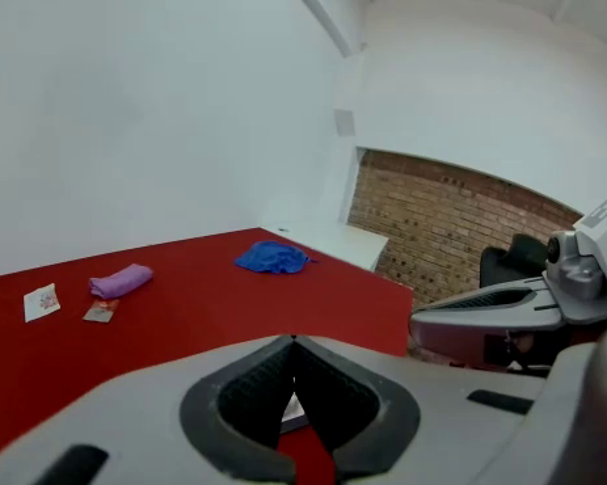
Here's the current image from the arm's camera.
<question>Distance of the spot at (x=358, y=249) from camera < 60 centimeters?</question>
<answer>No</answer>
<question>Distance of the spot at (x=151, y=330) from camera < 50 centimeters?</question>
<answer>Yes</answer>
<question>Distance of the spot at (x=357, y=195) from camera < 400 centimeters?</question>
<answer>Yes</answer>
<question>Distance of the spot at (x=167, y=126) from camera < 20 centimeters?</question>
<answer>No</answer>
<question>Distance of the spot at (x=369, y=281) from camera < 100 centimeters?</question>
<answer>Yes</answer>
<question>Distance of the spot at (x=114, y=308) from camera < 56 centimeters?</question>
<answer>Yes</answer>
